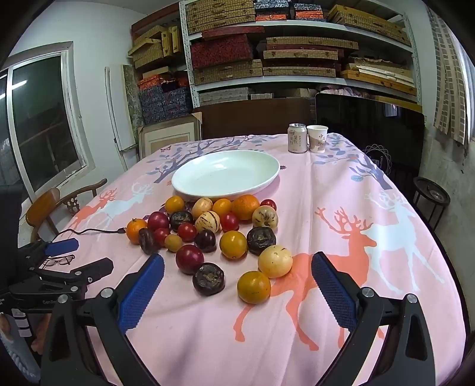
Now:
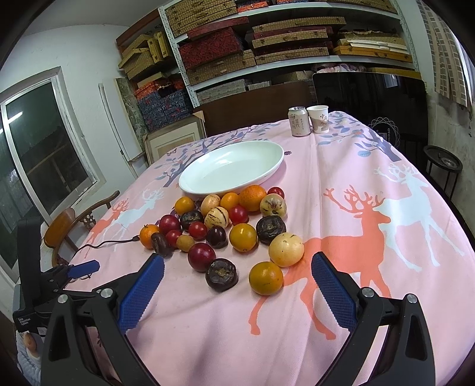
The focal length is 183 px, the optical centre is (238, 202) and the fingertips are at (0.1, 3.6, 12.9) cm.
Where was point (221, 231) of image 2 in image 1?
[211, 236]
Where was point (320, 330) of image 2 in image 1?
[304, 341]
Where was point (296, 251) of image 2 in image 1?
[285, 264]
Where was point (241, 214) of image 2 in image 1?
[232, 221]
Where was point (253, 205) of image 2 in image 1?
[246, 214]
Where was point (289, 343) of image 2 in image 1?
[274, 352]
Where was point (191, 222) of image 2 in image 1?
[181, 223]
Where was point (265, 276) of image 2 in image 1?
[255, 285]
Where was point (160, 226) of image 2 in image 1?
[149, 222]
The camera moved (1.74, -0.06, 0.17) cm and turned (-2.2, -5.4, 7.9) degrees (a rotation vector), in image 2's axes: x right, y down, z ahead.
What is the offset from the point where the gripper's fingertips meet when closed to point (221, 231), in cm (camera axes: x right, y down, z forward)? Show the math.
Same point in image 1: (211, 236)
Lens distortion: small
Corrected for the turn = (211, 236) rotated by (2.2, 5.4, -7.9) degrees = (233, 231)
Shift in x = 233 - 221 = 12 px
Pixels from centre = 233 - 238 = -5 px
Depth = (focal length × move right - pixels from centre × move ahead) / shift = (183 × 1.74 - (-5) × 0.17) / 12 = (318.42 - (-0.85)) / 12 = 319.27 / 12 = 26.6 cm
Right of the camera = (x - centre x) × depth / focal length = (221 - 238) × 26.6 / 183 = -2.5 cm
Down from the camera = (y - centre y) × depth / focal length = (231 - 202) × 26.6 / 183 = 4.2 cm
From the fingertips = (right, down, depth) - fingertips = (-2.5, 4.2, 26.6) - (0.1, 3.6, 12.9) = (-2.6, 0.6, 13.7) cm
Between the fingers? no
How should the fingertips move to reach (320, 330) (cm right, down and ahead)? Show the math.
Same point in image 1: (304, 341)
Lens distortion: too large to triangulate
Depth by eye ≈ 13.0 cm
Right of the camera ≈ 7.8 cm
Down from the camera ≈ 12.1 cm
From the fingertips = (right, down, depth) - fingertips = (7.8, 12.1, 13.0) - (0.1, 3.6, 12.9) = (7.7, 8.5, 0.1) cm
Between the fingers? no
